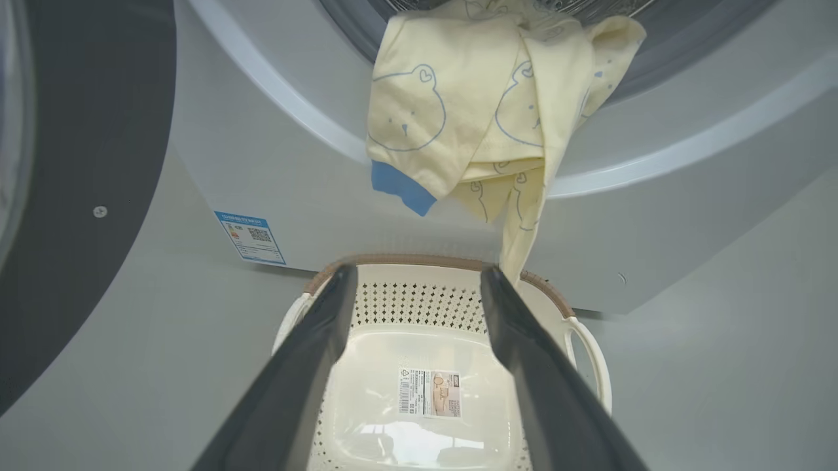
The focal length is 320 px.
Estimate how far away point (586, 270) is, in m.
0.399
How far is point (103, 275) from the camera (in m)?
0.207
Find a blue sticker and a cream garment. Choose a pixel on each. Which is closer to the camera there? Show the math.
Blue sticker: pixel (249, 233), depth: about 42.4 cm
Cream garment: pixel (495, 74), depth: about 23.2 cm
Comparison: 23.2 < 42.4
Closer to the camera: cream garment
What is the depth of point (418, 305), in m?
0.434
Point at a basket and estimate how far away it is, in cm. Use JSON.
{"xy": [420, 413], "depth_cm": 38.9}
